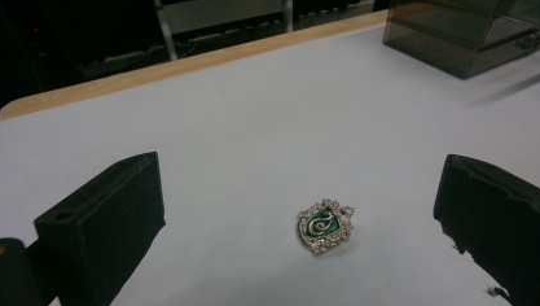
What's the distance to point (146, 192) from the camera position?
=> 3.1 in
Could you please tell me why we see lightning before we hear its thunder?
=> Light travels much faster than sound, so the flash reaches us first.
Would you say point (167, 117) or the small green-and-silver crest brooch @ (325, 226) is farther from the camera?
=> Point (167, 117)
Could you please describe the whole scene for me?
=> A small ornate crest-shaped piece in green and silver lies on a white surface, between two dark gripper fingers. A see-through, dark-tinted box sits towards the top right, and a light wood-coloured edge runs along the far side of the surface. The background beyond it is mostly dark.
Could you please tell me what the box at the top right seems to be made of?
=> It seems to be made of clear or tinted plastic.
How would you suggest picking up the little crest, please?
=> I'd suggest gripping it gently by its outer edges so that its decorative face isn't scratched.
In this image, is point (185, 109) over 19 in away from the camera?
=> No
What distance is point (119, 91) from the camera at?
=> 14.2 in
